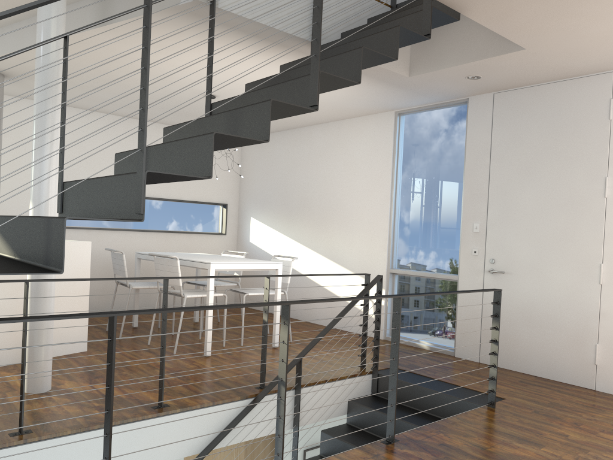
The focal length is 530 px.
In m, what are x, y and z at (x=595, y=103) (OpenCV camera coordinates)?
(2.02, -0.98, 3.70)

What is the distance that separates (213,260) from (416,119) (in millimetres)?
2291

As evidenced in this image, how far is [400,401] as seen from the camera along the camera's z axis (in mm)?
3698

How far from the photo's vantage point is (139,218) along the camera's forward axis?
176cm

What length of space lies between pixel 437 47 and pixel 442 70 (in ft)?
0.55

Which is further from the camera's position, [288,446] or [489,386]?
[288,446]

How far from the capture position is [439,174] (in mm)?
4753

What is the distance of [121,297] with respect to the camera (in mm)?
6059

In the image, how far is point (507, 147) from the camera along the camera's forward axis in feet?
13.7

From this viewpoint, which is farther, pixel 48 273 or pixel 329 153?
pixel 329 153

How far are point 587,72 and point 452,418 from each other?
2.56m

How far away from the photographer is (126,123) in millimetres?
6001

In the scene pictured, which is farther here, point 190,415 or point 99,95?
point 99,95

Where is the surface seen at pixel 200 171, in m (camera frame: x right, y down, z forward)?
(-0.39, -0.27, 1.95)

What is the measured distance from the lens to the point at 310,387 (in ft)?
11.5

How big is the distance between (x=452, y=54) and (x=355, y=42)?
1.28 meters

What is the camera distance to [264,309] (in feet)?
11.0

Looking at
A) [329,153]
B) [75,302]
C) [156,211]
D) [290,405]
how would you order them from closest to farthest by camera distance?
1. [290,405]
2. [75,302]
3. [329,153]
4. [156,211]

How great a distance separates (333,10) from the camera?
11.4 ft

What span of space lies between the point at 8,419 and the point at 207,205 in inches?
175

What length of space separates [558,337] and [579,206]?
95 cm

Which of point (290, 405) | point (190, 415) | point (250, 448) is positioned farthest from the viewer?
point (250, 448)

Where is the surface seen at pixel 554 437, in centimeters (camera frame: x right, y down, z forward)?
(127, 99, 272)
